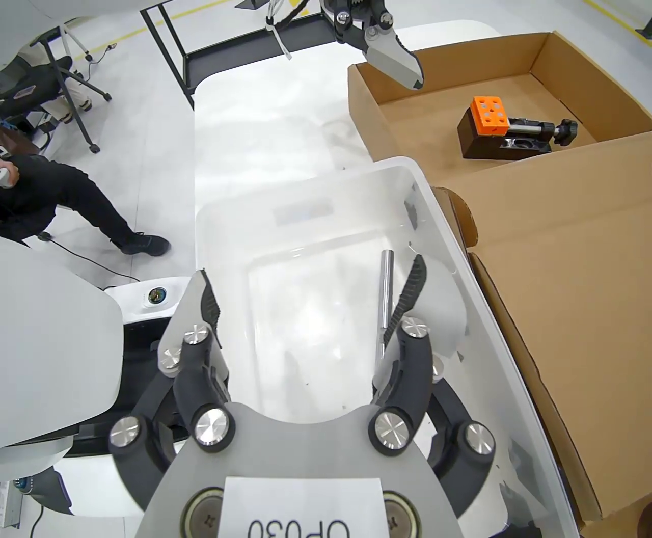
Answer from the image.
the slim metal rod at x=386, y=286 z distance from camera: 250 millimeters.
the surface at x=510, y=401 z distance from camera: 134 millimeters.
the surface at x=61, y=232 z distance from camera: 1216 millimeters.
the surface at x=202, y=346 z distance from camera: 82 millimeters.
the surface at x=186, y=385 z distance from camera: 70 millimeters.
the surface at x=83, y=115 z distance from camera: 1641 millimeters.
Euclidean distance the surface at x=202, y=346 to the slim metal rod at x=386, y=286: 202 millimeters.
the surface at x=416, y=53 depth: 310 millimeters.
